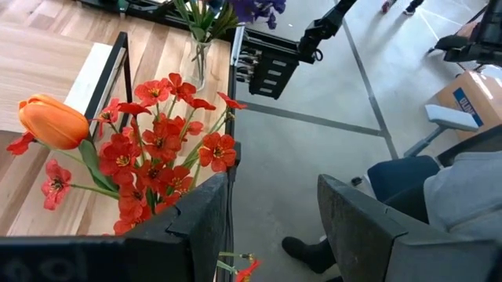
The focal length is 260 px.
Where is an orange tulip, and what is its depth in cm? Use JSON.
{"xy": [55, 122], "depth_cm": 17.6}
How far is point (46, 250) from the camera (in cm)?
3.4
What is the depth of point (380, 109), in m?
2.262
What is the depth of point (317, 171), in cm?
167.0
